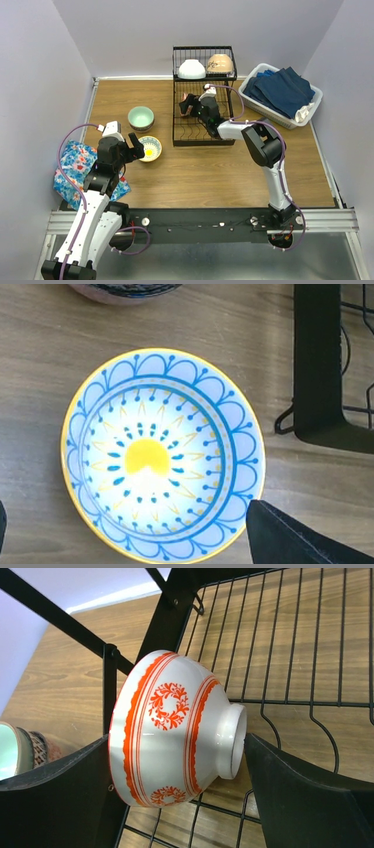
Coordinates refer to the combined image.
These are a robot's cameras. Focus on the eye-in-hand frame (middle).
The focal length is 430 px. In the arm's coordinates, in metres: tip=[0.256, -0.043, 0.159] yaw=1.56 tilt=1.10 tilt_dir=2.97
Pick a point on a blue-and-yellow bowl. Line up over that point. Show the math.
Blue-and-yellow bowl: at (163, 453)
Going straight down, the gripper lands at: (88, 520)
Gap right in the picture ≈ 0.057 m
Gap up in the picture ≈ 0.047 m
Picture right, in the arm's axes = (cos(yaw), sin(yaw)) = (cos(1.56), sin(1.56)) = (0.011, 1.000)
Picture up, in the arm's axes = (-sin(yaw), cos(yaw)) = (-1.000, 0.011)
Move = gap right * picture right + gap up * picture up = 0.057 * (0.011, 1.000) + 0.047 * (-1.000, 0.011) = (-0.046, 0.058) m
New position = tip + move = (0.256, -0.043) + (-0.046, 0.058) = (0.210, 0.015) m
Distance to move = sqrt((-0.046)^2 + 0.058^2) = 0.074 m
Lined up already (within 0.02 m)? 0.074 >= 0.02, so no
